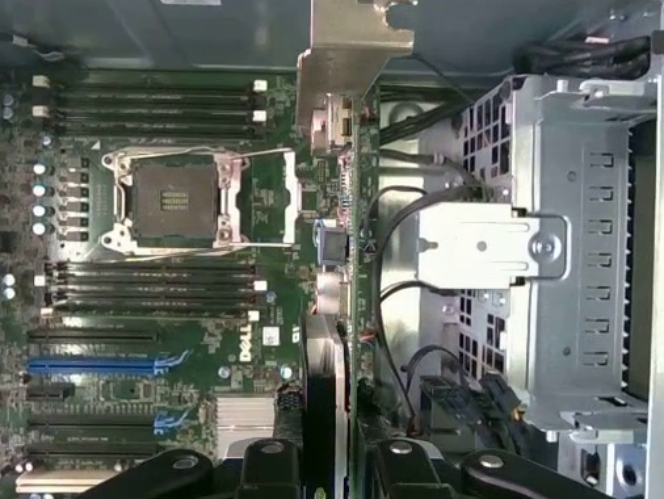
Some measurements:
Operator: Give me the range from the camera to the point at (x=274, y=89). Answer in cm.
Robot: 36.1 cm.
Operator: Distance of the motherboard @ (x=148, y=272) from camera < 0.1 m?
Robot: No.
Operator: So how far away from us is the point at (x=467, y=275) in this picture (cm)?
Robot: 29.5 cm.
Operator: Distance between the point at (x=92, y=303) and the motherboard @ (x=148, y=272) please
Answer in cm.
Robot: 4.5 cm.
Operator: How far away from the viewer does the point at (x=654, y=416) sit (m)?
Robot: 0.238 m.
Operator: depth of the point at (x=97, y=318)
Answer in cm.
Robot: 35.3 cm.
